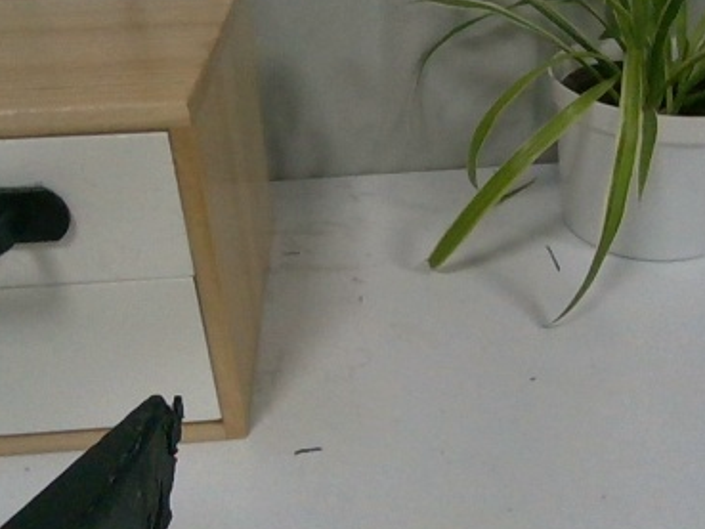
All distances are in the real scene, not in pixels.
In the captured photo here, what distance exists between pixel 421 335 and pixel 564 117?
0.20 metres

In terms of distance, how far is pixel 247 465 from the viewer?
0.47 metres

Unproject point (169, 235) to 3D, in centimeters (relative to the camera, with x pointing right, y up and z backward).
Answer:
(-9.4, 1.5, -39.5)

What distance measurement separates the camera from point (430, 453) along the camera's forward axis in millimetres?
477

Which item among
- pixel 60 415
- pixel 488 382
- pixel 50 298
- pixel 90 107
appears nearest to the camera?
pixel 90 107

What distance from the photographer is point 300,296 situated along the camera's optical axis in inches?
24.39

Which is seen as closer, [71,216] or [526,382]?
[71,216]

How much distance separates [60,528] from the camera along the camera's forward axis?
3.04 inches

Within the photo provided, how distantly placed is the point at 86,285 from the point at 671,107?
48.1 centimetres

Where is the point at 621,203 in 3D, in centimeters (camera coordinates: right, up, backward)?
(19.2, 4.4, -53.1)

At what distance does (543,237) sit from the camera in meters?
0.67

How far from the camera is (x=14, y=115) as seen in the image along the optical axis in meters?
0.36

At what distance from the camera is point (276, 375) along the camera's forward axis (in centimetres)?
54.4

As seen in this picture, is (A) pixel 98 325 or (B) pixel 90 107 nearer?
(B) pixel 90 107

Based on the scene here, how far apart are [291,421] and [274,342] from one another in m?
0.08

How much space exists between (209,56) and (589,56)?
1.136 feet

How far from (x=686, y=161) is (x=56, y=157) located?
0.45m

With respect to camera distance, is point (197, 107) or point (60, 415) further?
point (60, 415)

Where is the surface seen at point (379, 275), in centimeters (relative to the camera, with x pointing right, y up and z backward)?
(2.3, -0.9, -63.6)

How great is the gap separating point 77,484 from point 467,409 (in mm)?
442

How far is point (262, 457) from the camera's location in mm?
479

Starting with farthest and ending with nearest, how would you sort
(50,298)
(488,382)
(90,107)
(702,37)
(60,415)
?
(702,37) → (488,382) → (60,415) → (50,298) → (90,107)

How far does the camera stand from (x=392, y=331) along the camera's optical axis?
578 mm
